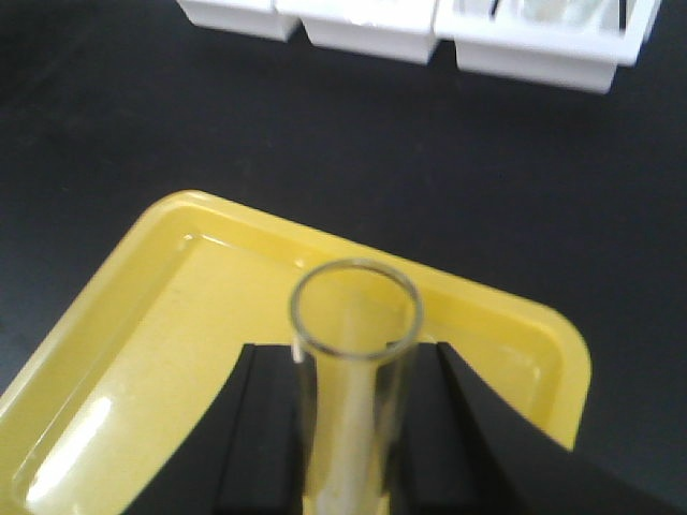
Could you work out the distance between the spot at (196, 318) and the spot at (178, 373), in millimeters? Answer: approx. 43 mm
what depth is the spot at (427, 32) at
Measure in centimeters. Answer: approx. 45.0 cm
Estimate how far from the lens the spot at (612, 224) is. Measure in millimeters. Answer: approx. 375 mm
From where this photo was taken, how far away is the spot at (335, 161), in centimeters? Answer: approx. 45.8 cm
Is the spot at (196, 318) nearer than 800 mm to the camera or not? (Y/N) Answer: Y
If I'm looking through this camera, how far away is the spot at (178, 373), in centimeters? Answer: approx. 37.3 cm
